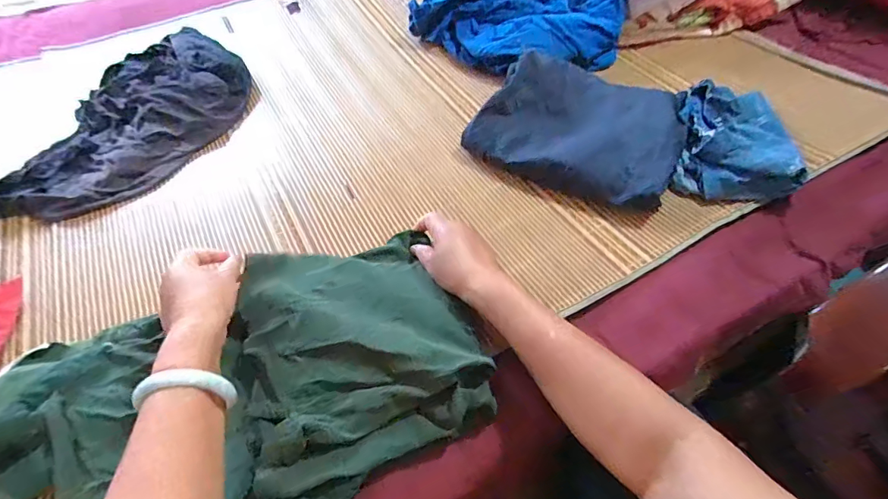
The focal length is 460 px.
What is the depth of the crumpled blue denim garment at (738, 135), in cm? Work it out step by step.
Endpoints: (670, 178), (807, 178)
Actual size ~ 19.5 cm
Apparent size = 807 - 670 = 137 px
Depth = focal length * actual size / apparent size = 460 * 19.5 / 137 = 65.5 cm
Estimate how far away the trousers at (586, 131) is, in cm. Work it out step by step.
Endpoints: (483, 103), (678, 162)
Actual size ~ 30.8 cm
Apparent size = sqrt((678 - 483)**2 + (162 - 103)**2) = 204 px
Depth = focal length * actual size / apparent size = 460 * 30.8 / 204 = 69.5 cm
